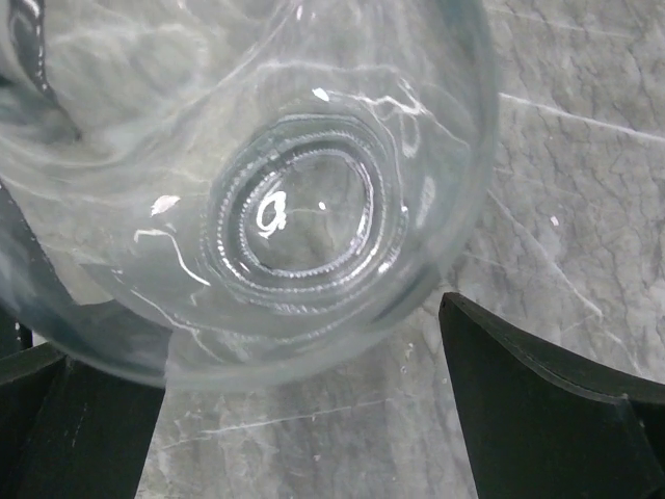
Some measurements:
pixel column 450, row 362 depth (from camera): 14.1 centimetres
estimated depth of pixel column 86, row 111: 21.0 centimetres
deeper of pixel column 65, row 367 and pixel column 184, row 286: pixel column 184, row 286
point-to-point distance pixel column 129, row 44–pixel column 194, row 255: 10.7 centimetres
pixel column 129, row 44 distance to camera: 21.1 centimetres
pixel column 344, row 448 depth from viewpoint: 20.5 centimetres
